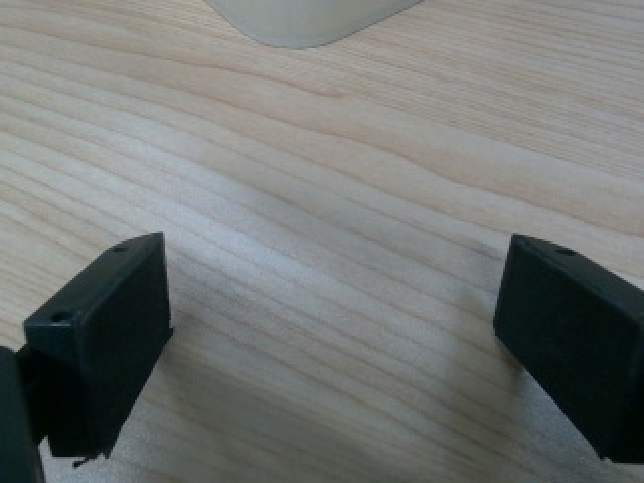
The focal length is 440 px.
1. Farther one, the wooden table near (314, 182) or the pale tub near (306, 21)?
The pale tub
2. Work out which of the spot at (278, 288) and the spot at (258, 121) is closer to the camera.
The spot at (278, 288)
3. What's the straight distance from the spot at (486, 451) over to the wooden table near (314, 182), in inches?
3.0 inches
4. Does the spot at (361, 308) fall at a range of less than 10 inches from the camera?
Yes
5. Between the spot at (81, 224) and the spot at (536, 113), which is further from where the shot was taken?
The spot at (536, 113)
